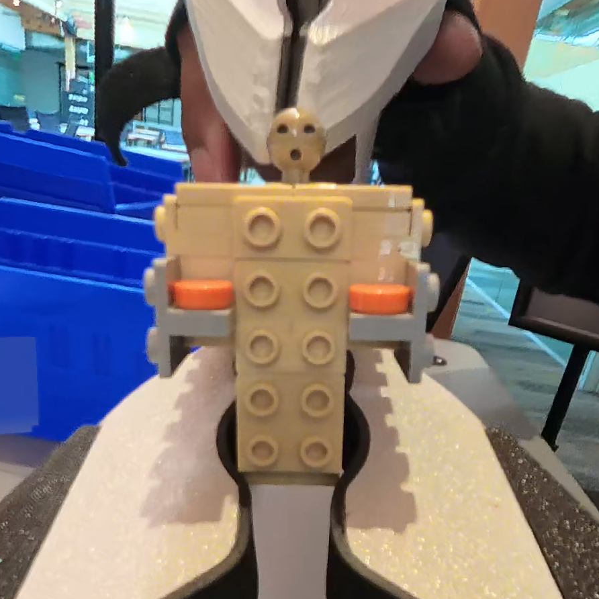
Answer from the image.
Between the spot at pixel (236, 189) and the spot at pixel (238, 60), the lens is nearest to the spot at pixel (236, 189).
The z-distance from the camera to the spot at pixel (340, 66) is 12 centimeters.
The depth of the spot at pixel (111, 518) is 7 centimeters.
The distance between the camera and the spot at pixel (309, 579) comes out to 23 centimeters.
Measured point to point, the spot at pixel (309, 579) and the spot at pixel (238, 60) are 21 centimeters apart.
The spot at pixel (381, 581) has a depth from the camera of 6 centimeters.
In camera coordinates, the spot at pixel (375, 208) has a depth of 8 centimeters.
